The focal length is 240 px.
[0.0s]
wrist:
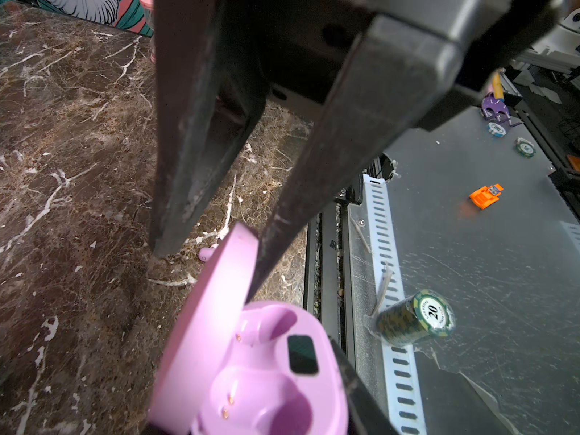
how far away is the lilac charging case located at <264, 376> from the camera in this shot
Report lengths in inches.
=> 2.3 inches
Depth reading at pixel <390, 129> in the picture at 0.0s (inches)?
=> 2.1 inches
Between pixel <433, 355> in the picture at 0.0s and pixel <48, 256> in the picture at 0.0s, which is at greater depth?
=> pixel <433, 355> in the picture at 0.0s
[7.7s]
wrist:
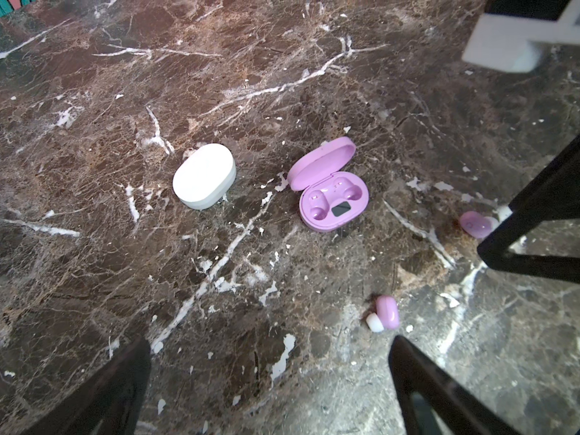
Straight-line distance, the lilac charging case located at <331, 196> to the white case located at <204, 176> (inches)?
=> 4.3 inches
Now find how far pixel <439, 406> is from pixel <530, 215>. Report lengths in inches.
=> 4.3 inches
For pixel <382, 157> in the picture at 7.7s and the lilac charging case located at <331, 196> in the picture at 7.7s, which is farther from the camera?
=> pixel <382, 157> in the picture at 7.7s
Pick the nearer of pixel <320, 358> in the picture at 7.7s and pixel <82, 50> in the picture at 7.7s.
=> pixel <320, 358> in the picture at 7.7s
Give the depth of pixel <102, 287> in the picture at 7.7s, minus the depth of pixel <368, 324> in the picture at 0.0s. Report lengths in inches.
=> -4.1 inches
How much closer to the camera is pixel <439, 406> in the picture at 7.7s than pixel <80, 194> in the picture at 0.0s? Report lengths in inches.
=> 8.6 inches
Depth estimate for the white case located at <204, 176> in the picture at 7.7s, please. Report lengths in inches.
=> 8.1 inches
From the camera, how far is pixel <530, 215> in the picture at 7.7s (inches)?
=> 5.3 inches
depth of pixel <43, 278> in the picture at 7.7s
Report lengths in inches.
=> 7.8 inches
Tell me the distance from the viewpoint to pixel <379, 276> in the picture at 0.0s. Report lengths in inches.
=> 13.3 inches
